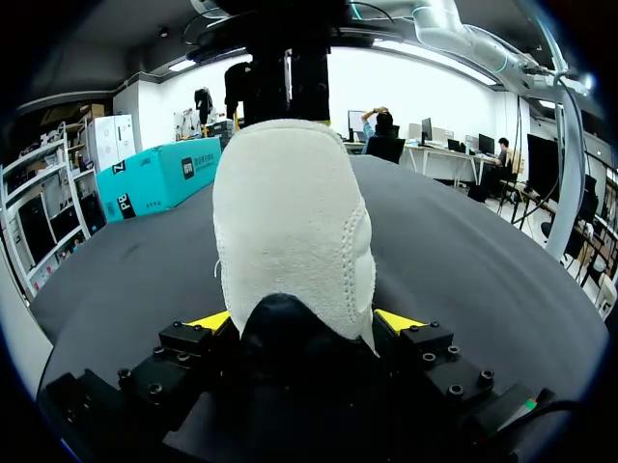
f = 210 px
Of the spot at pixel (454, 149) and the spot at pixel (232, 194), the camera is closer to the spot at pixel (232, 194).
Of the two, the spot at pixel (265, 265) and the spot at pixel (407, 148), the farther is the spot at pixel (407, 148).
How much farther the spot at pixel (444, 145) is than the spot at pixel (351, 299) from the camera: 262.5 centimeters.
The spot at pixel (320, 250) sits 6.7 centimeters from the camera.
